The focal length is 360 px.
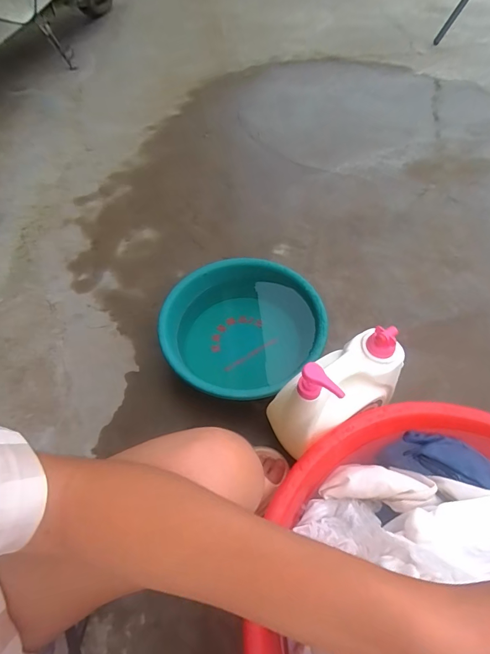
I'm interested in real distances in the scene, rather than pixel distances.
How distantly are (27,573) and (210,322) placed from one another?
24.03 inches

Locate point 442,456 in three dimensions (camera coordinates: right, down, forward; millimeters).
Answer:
(312, 204, 573)

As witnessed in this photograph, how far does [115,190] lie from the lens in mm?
1312

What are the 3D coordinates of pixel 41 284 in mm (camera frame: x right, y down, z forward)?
(-604, -125, 1075)

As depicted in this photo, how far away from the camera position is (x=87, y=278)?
106.0 cm

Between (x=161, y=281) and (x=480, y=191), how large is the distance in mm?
1072

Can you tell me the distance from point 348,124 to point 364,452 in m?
1.275

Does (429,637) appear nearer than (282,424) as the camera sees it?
Yes

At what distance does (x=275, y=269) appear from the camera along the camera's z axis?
0.862 meters

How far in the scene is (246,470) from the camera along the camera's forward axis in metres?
0.284

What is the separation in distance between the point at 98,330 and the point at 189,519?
0.821m

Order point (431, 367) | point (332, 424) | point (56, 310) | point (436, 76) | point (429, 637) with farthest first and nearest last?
point (436, 76)
point (56, 310)
point (431, 367)
point (332, 424)
point (429, 637)

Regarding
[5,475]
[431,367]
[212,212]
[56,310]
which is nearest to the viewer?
[5,475]

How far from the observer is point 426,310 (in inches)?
36.71

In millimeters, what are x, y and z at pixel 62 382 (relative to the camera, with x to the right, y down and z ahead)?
(-431, 130, 856)

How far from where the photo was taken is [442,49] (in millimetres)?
1907

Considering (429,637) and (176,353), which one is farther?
(176,353)

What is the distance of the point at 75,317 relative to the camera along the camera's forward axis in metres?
0.981

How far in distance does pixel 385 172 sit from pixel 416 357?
73.1 centimetres

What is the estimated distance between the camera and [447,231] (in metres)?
1.090

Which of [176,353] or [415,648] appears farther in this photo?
[176,353]

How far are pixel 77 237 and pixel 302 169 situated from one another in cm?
81.1

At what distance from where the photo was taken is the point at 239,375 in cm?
82.3
